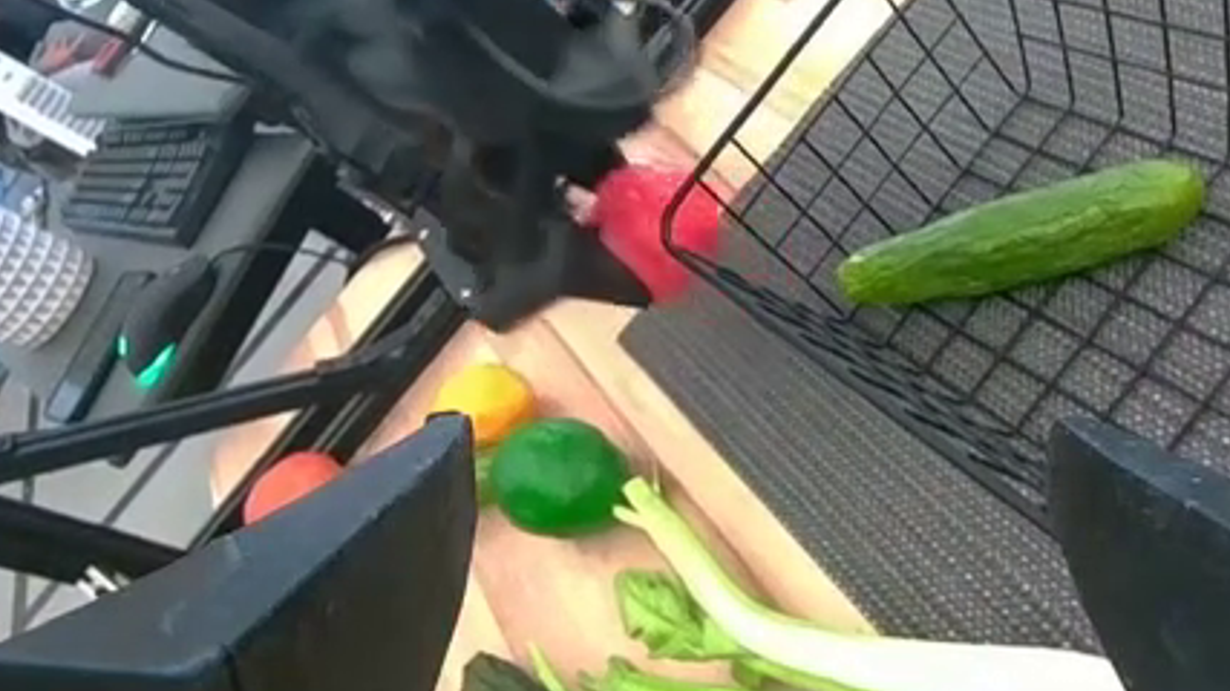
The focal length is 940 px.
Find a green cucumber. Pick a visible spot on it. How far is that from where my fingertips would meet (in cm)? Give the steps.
Where the fingertips would meet: at (777, 451), depth ≈ 10.9 cm
Green cucumber: at (1049, 231), depth ≈ 42.2 cm
Ahead = object depth - fingertip depth = 42.2 - 10.9 = 31.3 cm
Right of the fingertips ≈ 15.4 cm
Down from the fingertips ≈ -4.6 cm
Straight-line distance = sqrt(ahead^2 + right^2 + down^2) = sqrt(31.3^2 + 15.4^2 + (-4.6)^2) = 35.2 cm
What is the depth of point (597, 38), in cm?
39.9
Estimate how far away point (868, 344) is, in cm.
48.0
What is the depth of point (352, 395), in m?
0.714
